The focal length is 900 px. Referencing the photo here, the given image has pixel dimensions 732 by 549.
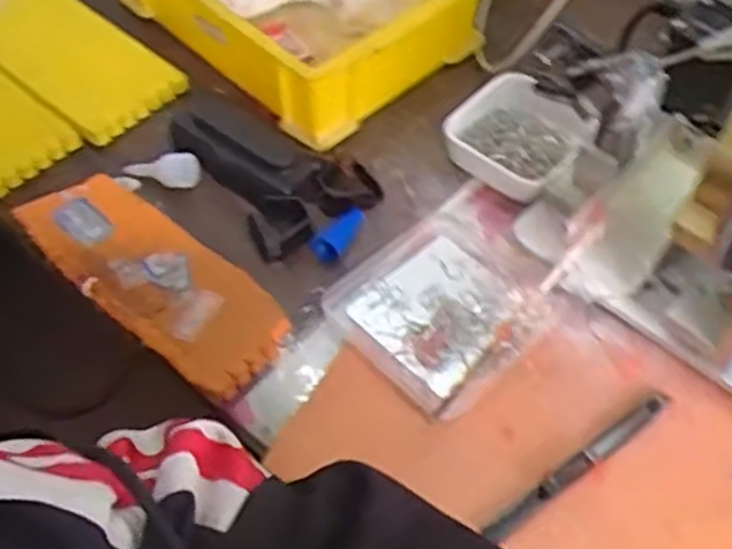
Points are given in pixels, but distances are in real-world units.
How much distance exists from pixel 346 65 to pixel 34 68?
0.296 metres

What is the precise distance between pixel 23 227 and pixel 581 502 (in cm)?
36.4

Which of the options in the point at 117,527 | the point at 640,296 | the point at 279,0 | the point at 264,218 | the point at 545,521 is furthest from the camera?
the point at 279,0

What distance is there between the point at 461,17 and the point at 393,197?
0.146 metres

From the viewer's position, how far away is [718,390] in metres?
0.498

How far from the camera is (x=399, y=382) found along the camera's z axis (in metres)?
0.503

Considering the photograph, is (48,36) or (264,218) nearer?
(264,218)

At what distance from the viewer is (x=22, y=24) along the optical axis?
2.344ft

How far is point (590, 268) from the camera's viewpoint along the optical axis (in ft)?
1.764

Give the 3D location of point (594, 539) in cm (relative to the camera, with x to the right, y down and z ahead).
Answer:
(11.6, 13.4, 45.0)

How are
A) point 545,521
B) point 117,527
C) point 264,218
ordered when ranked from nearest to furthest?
point 117,527 < point 545,521 < point 264,218

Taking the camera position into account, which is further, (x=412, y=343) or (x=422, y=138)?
(x=422, y=138)

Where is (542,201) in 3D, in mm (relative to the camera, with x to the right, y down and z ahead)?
(110, -46, 562)

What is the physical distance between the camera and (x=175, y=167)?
1.947ft

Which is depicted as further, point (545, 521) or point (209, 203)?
point (209, 203)

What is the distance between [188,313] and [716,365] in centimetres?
29.5

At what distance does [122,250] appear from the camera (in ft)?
1.799

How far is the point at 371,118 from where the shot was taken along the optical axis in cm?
64.4

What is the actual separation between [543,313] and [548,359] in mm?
30

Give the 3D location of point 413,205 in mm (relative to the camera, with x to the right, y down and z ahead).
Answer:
(31, -45, 597)

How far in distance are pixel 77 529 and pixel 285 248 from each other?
302 mm

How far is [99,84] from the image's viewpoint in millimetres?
729

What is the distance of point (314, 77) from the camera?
1.881 ft
